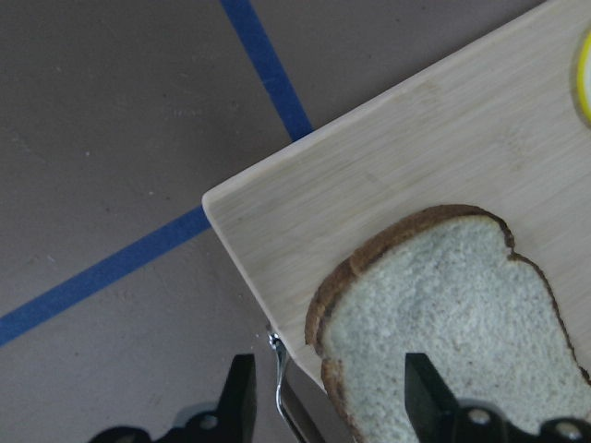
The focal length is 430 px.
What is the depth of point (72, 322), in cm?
17.1
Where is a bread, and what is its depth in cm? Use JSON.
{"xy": [440, 286], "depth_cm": 17.1}
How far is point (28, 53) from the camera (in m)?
0.148
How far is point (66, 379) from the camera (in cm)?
17.6
